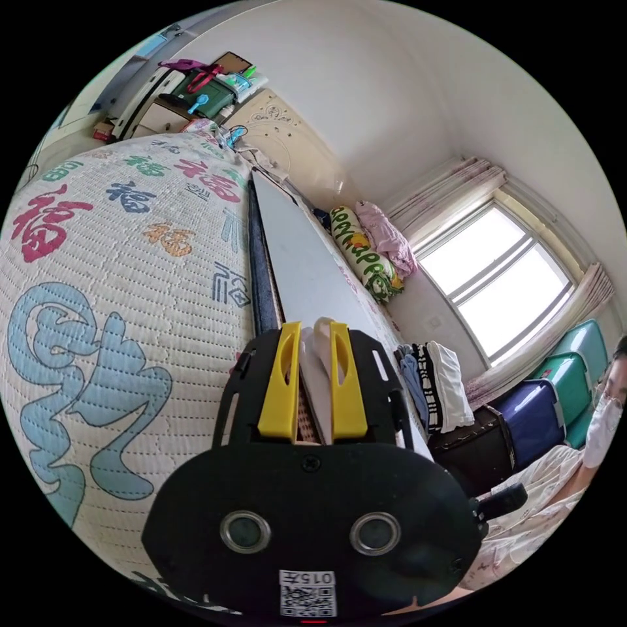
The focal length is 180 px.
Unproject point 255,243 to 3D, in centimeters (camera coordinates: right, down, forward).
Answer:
(-17.2, -21.9, 47.7)

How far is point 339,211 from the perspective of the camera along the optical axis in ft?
8.010

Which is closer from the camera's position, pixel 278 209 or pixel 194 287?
pixel 194 287

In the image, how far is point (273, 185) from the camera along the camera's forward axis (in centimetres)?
142.3

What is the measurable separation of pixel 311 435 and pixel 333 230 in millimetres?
2645

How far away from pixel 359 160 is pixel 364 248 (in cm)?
171.8

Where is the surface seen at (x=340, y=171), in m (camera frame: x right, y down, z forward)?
(0.380, -2.358, 2.330)

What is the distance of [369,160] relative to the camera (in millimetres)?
2247

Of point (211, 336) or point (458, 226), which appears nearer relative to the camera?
point (211, 336)

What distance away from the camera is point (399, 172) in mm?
2459

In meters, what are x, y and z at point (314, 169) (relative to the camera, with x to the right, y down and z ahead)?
(-0.032, -2.262, 2.206)

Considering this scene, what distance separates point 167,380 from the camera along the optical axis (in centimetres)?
15.7

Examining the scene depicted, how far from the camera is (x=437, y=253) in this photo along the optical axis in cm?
257.9

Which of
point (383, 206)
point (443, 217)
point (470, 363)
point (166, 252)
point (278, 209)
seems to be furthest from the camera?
point (383, 206)

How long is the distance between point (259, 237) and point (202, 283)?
0.313m

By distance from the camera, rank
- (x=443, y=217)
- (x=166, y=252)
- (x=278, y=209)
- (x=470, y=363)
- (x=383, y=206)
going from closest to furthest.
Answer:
1. (x=166, y=252)
2. (x=278, y=209)
3. (x=470, y=363)
4. (x=443, y=217)
5. (x=383, y=206)

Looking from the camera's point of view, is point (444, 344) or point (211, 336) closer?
point (211, 336)

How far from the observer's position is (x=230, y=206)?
513 mm

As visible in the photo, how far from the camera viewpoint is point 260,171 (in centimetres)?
143.8

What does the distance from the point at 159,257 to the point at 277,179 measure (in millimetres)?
2218

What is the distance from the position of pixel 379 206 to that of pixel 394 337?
2604 millimetres

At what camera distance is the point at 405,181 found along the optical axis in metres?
2.610

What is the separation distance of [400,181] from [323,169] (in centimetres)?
152.5
